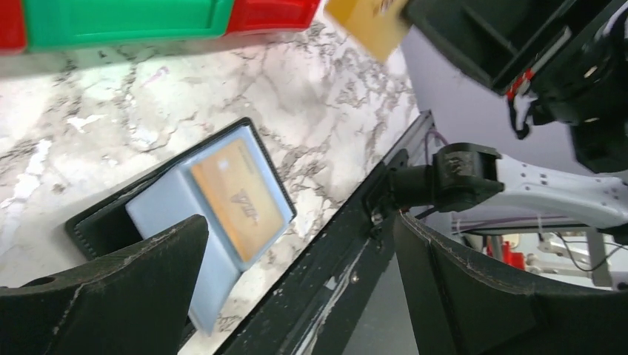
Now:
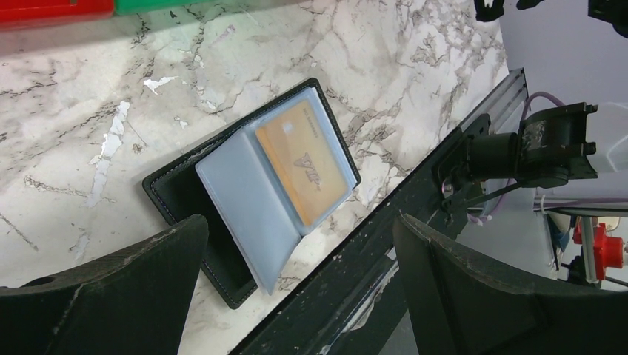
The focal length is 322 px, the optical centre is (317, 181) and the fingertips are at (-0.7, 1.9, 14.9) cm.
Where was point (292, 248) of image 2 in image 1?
[232, 285]
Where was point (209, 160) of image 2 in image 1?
[141, 198]
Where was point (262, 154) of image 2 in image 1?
[198, 192]
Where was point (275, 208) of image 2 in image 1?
[212, 246]
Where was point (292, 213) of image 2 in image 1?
[230, 249]
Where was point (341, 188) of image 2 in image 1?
[278, 222]
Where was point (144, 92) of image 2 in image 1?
[69, 130]
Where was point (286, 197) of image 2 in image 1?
[224, 233]
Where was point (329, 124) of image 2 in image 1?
[263, 161]
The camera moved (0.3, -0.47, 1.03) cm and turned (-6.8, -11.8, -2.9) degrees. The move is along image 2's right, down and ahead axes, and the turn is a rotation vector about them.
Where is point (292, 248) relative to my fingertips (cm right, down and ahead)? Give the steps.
Match in image 1: (232, 285)
Lens distortion: small
With the camera's turn undone = (232, 285) rotated by (6.8, 11.8, 2.9) degrees = (298, 239)
Parallax in y = 239 − 248 = -9 px, too small to triangulate
Estimated depth ≈ 24.3 cm
Right of the camera = (x − centre x) × depth ÷ focal length = (292 − 317) × 24.3 ÷ 322 = -1.9 cm
Down from the camera = (y − centre y) × depth ÷ focal length = (248 − 181) × 24.3 ÷ 322 = 5.1 cm
From the fingertips = (right, down, depth) − fingertips = (-1.9, 5.1, 24.3) − (-0.7, 1.9, 14.9) = (-1.2, 3.2, 9.4) cm
Between the fingers? no
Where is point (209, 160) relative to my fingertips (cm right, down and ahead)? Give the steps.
Match in image 1: (141, 198)
Lens distortion: small, but there's too little parallax to triangulate reliably
Estimated depth ≈ 19.5 cm
Right of the camera = (x − centre x) × depth ÷ focal length = (209 − 317) × 19.5 ÷ 322 = -6.5 cm
Down from the camera = (y − centre y) × depth ÷ focal length = (160 − 181) × 19.5 ÷ 322 = -1.3 cm
From the fingertips = (right, down, depth) − fingertips = (-6.5, -1.3, 19.5) − (-0.7, 1.9, 14.9) = (-5.8, -3.2, 4.6) cm
Between the fingers? no
